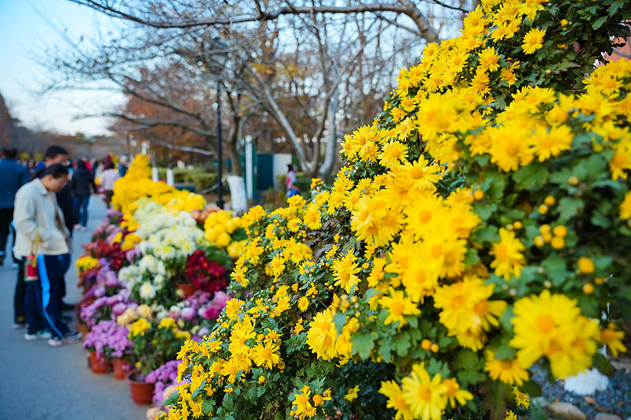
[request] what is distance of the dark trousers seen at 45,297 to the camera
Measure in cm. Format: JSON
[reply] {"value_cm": 385}
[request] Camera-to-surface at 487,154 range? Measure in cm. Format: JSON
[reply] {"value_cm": 140}
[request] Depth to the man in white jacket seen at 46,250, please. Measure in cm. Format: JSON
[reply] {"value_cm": 387}
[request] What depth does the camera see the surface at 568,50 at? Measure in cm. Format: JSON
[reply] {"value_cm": 185}
